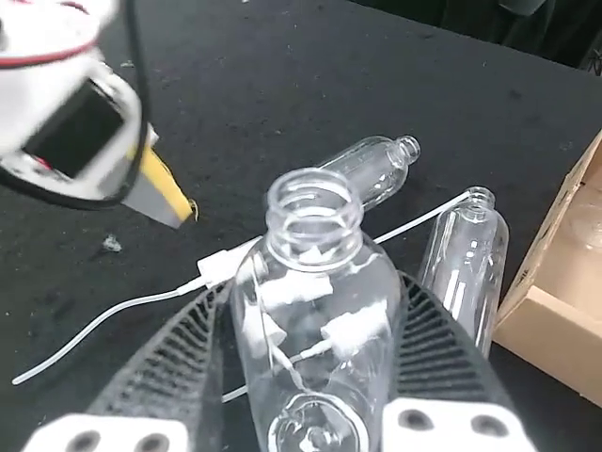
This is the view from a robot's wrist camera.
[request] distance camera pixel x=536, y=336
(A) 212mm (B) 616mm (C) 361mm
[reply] A
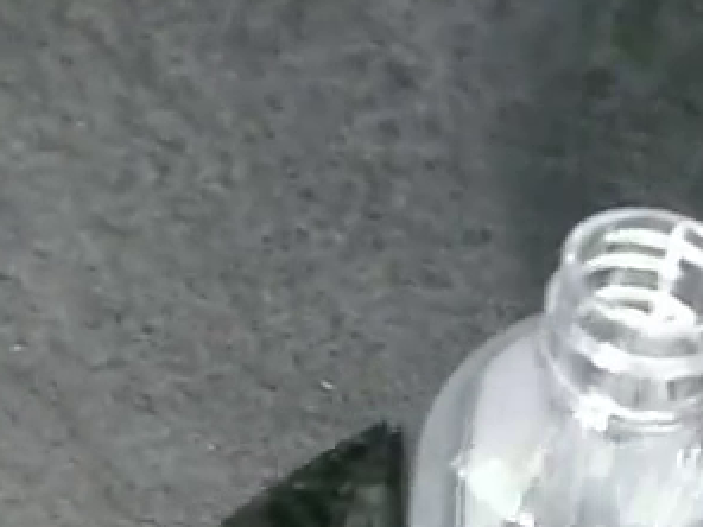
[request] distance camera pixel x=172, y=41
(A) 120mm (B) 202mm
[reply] A
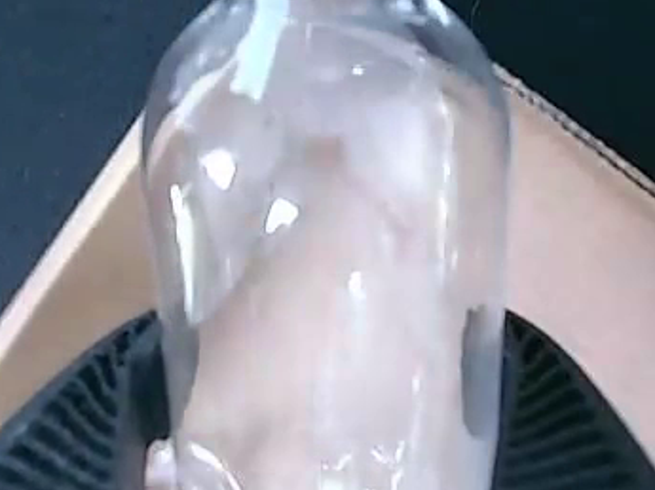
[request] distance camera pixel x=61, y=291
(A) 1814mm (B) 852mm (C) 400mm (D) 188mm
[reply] D
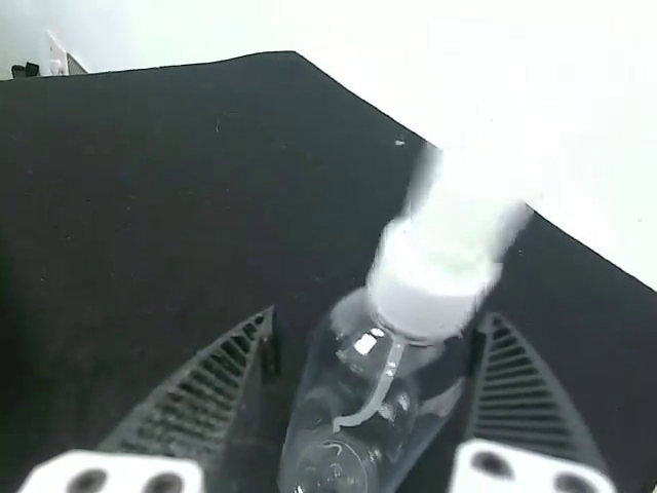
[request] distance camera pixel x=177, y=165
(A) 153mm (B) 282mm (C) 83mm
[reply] B
